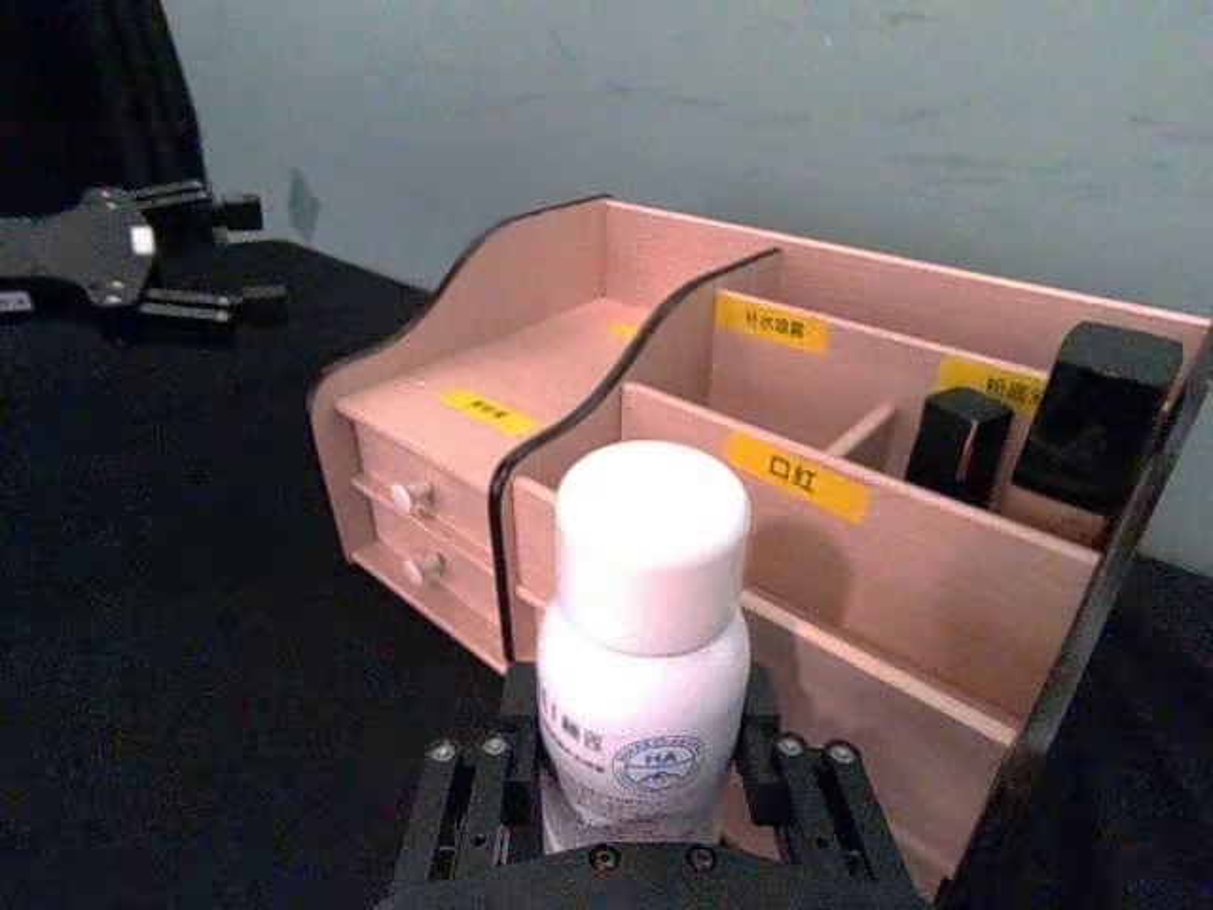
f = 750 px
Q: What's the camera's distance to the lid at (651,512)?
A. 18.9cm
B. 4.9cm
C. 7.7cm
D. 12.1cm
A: D. 12.1cm
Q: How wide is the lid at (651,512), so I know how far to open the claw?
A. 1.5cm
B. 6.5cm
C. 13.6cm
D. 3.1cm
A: D. 3.1cm
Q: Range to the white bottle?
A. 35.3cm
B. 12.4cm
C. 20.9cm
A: B. 12.4cm
